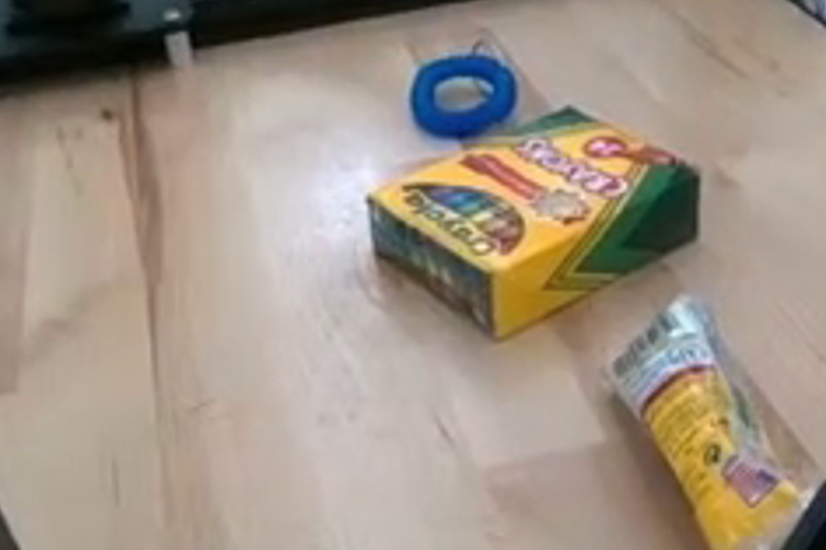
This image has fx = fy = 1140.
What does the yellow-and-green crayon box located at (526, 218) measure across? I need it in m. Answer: About 0.102 meters.
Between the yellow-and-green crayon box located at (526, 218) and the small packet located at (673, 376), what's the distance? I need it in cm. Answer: About 9.7 centimeters.
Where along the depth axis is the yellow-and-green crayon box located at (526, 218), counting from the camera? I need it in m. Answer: About 0.387 meters.
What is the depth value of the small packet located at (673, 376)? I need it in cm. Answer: About 31.4 centimeters.
